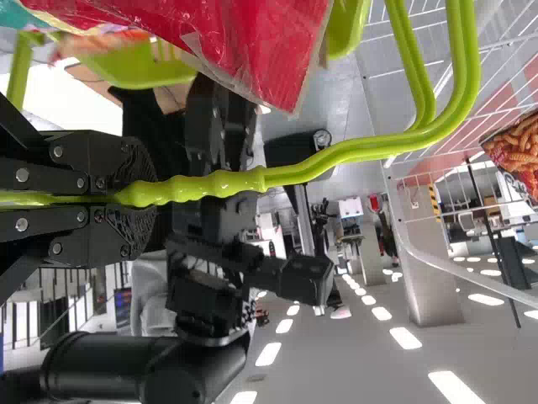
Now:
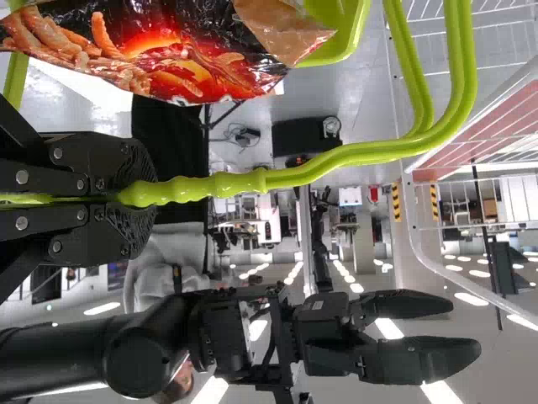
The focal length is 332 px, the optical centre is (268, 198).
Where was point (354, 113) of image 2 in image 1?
[342, 124]
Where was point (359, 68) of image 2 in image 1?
[341, 80]
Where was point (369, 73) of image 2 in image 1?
[352, 84]
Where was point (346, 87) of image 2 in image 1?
[332, 99]
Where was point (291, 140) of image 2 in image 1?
[282, 155]
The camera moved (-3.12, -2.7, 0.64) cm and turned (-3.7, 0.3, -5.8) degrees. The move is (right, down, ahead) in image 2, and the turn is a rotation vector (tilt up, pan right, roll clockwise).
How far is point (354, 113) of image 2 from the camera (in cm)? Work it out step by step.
Match in image 1: (342, 124)
Lens distortion: small
Without the rotation = (342, 124) rotated by (3.7, -0.3, 5.8) degrees = (350, 109)
Disparity in x = 350 - 354 = -4 px, too small to triangulate
Depth ≈ 266.9 cm
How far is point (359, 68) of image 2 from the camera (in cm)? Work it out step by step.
Match in image 1: (341, 80)
Lens distortion: small
Without the rotation = (341, 80) rotated by (3.7, -0.3, 5.8) degrees = (354, 64)
Disparity in x = 354 - 359 = -5 px, too small to triangulate
Depth ≈ 201.9 cm
